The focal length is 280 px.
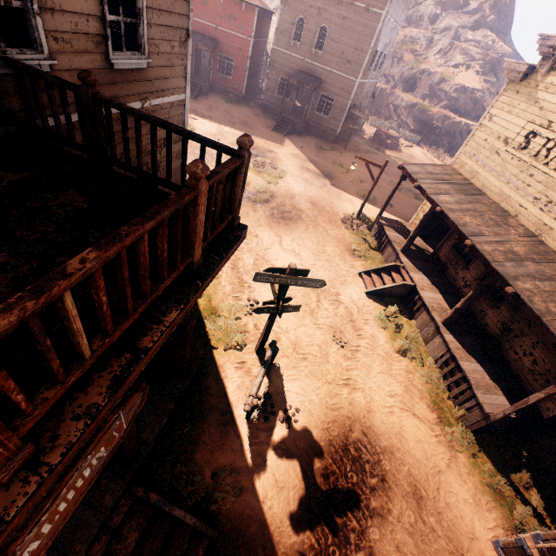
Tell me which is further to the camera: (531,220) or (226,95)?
(226,95)

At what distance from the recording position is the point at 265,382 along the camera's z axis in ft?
24.4

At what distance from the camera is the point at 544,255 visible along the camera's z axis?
26.4 feet

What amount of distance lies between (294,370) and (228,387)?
77.4 inches

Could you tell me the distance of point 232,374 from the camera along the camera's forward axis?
735 cm

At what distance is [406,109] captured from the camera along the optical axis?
118ft

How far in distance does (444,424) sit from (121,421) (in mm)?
8838

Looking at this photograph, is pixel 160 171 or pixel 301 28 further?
pixel 301 28

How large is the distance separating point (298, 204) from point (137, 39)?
35.9ft

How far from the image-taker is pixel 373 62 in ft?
74.9

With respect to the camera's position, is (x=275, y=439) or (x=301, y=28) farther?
(x=301, y=28)

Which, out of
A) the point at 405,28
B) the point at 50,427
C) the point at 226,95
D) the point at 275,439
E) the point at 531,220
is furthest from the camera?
the point at 405,28

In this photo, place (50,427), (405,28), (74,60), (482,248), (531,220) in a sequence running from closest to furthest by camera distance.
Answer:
1. (50,427)
2. (74,60)
3. (482,248)
4. (531,220)
5. (405,28)

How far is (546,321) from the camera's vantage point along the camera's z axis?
625cm

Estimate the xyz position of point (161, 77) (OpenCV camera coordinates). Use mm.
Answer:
(-2409, -4128, 5730)

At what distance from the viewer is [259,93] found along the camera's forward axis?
31.3 m

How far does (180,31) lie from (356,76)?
21030 millimetres

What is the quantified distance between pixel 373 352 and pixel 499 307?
474 centimetres

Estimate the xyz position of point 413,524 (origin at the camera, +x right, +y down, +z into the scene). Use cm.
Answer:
(294, 535, 604)

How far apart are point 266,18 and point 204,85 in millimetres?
9183

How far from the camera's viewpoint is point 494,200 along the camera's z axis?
1043cm

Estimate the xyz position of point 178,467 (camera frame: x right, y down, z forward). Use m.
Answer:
(-2.01, 3.84, 5.62)

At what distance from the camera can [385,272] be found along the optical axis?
1191 cm
